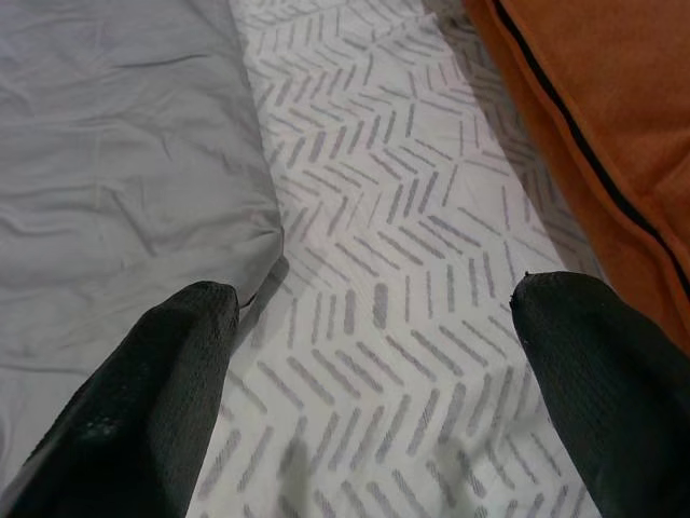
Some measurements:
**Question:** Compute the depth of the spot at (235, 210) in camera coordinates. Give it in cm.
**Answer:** 27.8 cm

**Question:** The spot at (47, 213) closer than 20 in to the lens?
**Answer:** yes

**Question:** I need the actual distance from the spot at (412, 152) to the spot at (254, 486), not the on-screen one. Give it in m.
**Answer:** 0.248 m

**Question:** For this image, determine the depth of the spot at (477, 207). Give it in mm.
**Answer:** 310 mm

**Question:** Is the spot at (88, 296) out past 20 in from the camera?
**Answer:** no

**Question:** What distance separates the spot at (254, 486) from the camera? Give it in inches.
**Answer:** 9.0 in

